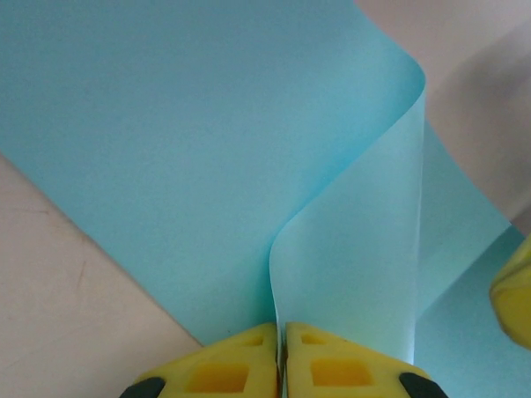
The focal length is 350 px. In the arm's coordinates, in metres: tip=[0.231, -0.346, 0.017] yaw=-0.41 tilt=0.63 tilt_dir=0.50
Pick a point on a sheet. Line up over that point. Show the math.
Sheet: at (214, 131)
Where the gripper would land: (279, 338)
Error right in the picture ≈ -0.018 m
Error up in the picture ≈ 0.056 m
Picture right, in the arm's axes = (cos(yaw), sin(yaw)) = (cos(-0.41), sin(-0.41)) = (0.917, -0.399)
Picture up, in the arm's axes = (-sin(yaw), cos(yaw)) = (0.399, 0.917)
Move = error right * picture right + error up * picture up = -0.018 * (0.917, -0.399) + 0.056 * (0.399, 0.917) = (0.006, 0.059) m
New position = tip + move = (0.231, -0.346) + (0.006, 0.059) = (0.237, -0.287) m
Distance to move = sqrt(0.006^2 + 0.059^2) = 0.059 m
Lined up already (within 0.02 m)? 0.059 >= 0.02, so no
